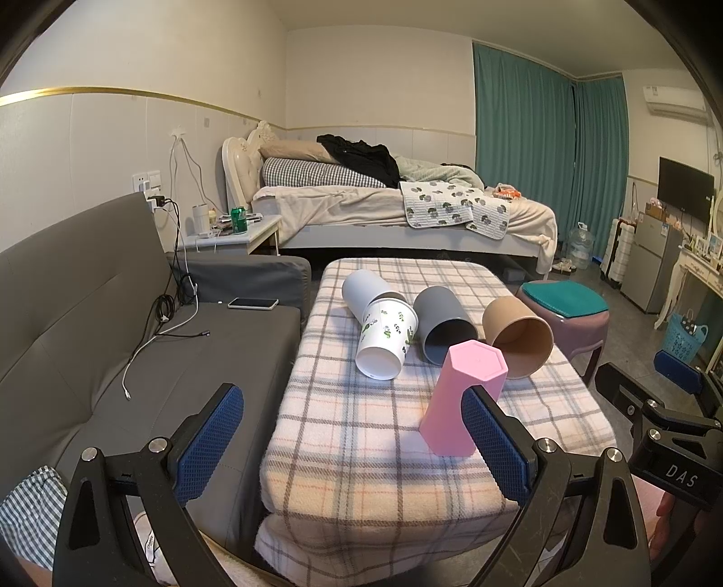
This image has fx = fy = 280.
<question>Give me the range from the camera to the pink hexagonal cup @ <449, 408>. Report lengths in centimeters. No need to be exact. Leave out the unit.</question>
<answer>20</answer>
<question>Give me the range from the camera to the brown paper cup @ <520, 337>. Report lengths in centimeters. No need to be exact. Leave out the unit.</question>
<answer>34</answer>
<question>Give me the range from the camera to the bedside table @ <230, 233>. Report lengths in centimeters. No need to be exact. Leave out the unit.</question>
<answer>108</answer>
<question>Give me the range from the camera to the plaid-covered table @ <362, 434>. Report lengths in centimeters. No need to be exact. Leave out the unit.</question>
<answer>25</answer>
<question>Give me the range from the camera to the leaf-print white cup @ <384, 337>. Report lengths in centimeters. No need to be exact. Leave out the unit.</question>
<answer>29</answer>
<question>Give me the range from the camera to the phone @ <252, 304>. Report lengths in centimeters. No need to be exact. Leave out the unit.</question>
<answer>87</answer>
